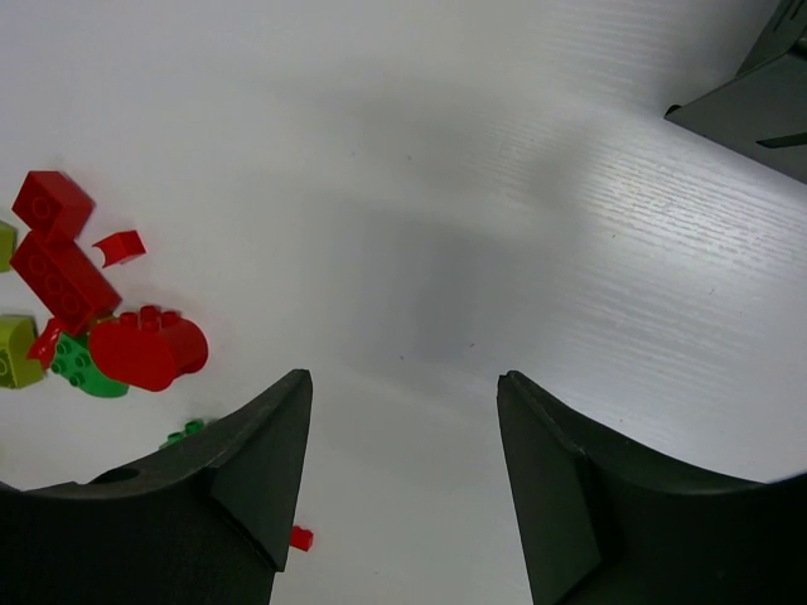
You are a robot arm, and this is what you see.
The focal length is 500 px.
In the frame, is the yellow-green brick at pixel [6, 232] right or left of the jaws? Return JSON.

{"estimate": "left"}

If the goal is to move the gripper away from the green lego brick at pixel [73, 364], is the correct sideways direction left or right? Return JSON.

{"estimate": "right"}

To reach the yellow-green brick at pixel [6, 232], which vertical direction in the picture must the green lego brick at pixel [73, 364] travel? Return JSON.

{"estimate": "up"}

